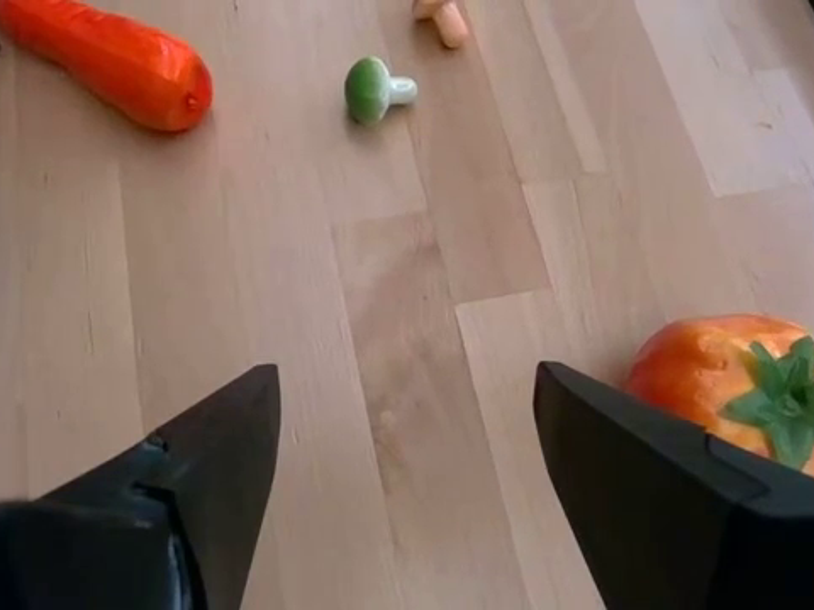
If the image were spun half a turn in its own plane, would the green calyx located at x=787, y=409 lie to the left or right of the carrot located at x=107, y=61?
left
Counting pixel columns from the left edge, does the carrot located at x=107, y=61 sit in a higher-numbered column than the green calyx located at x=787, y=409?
no
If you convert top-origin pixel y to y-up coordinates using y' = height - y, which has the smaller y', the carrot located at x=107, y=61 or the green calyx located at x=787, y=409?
the green calyx
